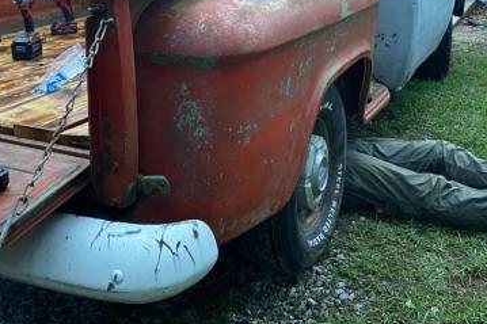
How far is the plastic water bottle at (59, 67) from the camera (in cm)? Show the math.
Endpoints: (83, 46), (35, 93)
Actual span ≈ 28.0 cm
Span in the image = √((83 − 35)² + (93 − 46)²) = 67 px
Focal length ≈ 680 px
Depth = focal length × actual span / span in the image = 680 × 28.0 / 67 = 284.2 cm
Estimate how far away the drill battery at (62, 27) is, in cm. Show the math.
Endpoints: (50, 29), (78, 27)
Actual span ≈ 15.7 cm
Span in the image = √((78 − 50)² + (29 − 27)²) = 28 px
Depth = focal length × actual span / span in the image = 680 × 15.7 / 28 = 381.3 cm
